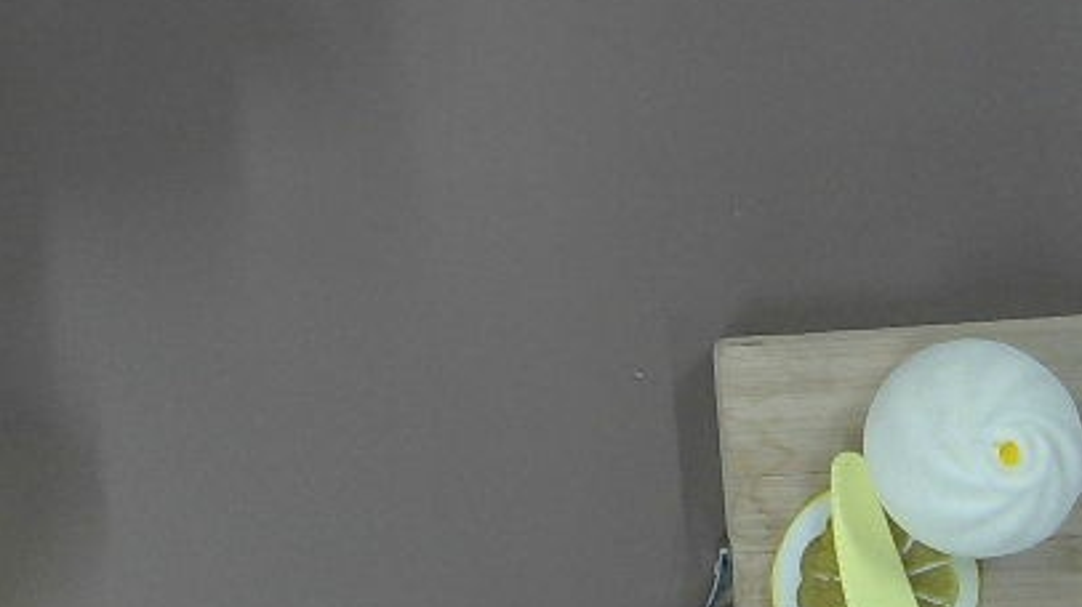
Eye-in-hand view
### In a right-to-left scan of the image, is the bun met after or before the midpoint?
Before

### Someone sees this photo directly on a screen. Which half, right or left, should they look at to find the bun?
Right

